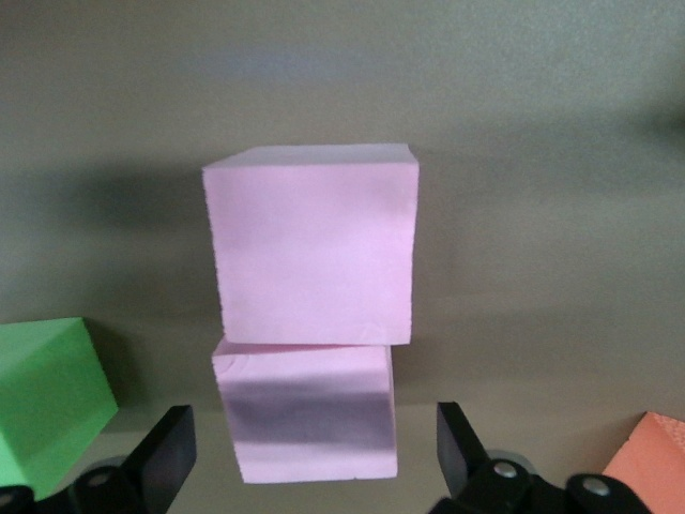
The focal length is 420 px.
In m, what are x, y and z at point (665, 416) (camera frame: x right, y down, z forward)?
(0.162, 0.080, 0.208)

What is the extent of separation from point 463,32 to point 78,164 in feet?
0.565

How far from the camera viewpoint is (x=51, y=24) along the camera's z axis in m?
0.164

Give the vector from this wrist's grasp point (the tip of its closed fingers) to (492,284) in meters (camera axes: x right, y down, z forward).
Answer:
(0.079, -0.048, 0.026)

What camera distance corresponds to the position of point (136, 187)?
18.6cm

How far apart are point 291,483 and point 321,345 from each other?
0.488 feet

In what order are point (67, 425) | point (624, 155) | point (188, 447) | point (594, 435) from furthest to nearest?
point (594, 435), point (67, 425), point (624, 155), point (188, 447)

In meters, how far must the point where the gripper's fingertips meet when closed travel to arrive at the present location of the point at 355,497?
0.115

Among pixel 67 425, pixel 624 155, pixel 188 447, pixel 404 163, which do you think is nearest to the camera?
pixel 404 163

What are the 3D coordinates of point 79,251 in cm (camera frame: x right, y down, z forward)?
(-12.9, -0.4, 19.9)

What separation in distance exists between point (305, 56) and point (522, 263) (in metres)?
0.127

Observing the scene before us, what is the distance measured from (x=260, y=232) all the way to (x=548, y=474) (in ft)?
0.703

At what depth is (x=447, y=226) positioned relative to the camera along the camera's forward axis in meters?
0.182

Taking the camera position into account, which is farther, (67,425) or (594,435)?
(594,435)

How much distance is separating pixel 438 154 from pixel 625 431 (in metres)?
0.175

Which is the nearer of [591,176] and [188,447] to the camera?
[188,447]

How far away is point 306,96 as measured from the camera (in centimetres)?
16.5

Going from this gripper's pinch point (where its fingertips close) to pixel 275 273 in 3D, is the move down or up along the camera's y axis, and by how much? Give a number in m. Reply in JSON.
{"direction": "up", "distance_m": 0.055}

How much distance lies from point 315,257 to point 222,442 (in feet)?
0.540

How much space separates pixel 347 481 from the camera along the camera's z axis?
23.9 centimetres

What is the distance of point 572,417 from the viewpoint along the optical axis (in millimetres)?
212

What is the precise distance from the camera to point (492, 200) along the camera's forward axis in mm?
176

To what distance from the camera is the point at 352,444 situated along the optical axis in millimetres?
152

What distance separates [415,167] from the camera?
0.114 m

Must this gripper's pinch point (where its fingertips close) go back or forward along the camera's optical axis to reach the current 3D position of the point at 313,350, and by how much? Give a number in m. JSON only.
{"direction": "back", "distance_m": 0.027}

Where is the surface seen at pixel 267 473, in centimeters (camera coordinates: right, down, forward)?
(-3.0, 8.3, 15.9)
